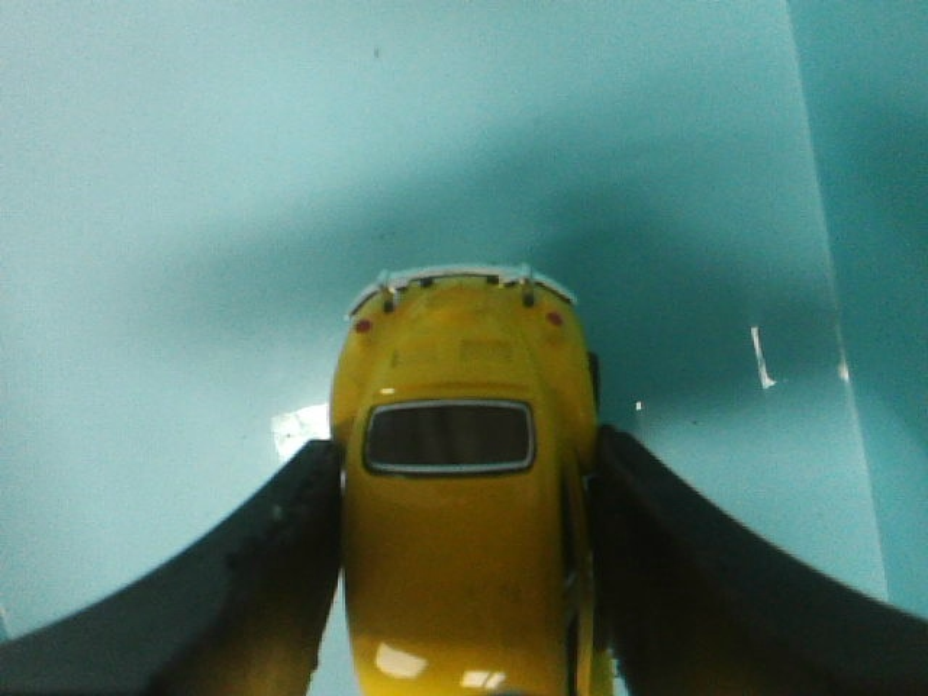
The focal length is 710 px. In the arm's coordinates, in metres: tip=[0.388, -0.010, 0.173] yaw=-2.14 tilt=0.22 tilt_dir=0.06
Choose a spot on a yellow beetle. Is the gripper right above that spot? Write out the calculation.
Yellow beetle: pixel (464, 495)
Where the gripper would land: (462, 522)
Offset right in the image ≈ 0.001 m
Offset up in the image ≈ 0.010 m
Image right, in the arm's axes = (cos(yaw), sin(yaw)) = (cos(-2.14), sin(-2.14)) = (-0.539, -0.842)
Image up, in the arm's axes = (-sin(yaw), cos(yaw)) = (0.842, -0.539)
Move = offset right * image right + offset up * image up = 0.001 * (-0.539, -0.842) + 0.010 * (0.842, -0.539) = (0.008, -0.006) m
Goal = tip + move = (0.388, -0.010) + (0.008, -0.006) = (0.396, -0.016) m
Length of the move = sqrt(0.008^2 + (-0.006)^2) = 0.010 m
Lined up (within 0.02 m)? 0.010 < 0.02, so yes
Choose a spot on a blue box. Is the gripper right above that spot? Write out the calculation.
Blue box: pixel (176, 218)
Where the gripper would land: (462, 522)
Offset right in the image ≈ -0.074 m
Offset up in the image ≈ 0.044 m
Image right, in the arm's axes = (cos(yaw), sin(yaw)) = (cos(-2.14), sin(-2.14)) = (-0.539, -0.842)
Image up, in the arm's axes = (-sin(yaw), cos(yaw)) = (0.842, -0.539)
Move = offset right * image right + offset up * image up = -0.074 * (-0.539, -0.842) + 0.044 * (0.842, -0.539) = (0.077, 0.039) m
Goal = tip + move = (0.388, -0.010) + (0.077, 0.039) = (0.465, 0.029) m
Length of the move = sqrt(0.077^2 + 0.039^2) = 0.086 m
Lined up (within 0.02 m)? 0.086 >= 0.02, so no
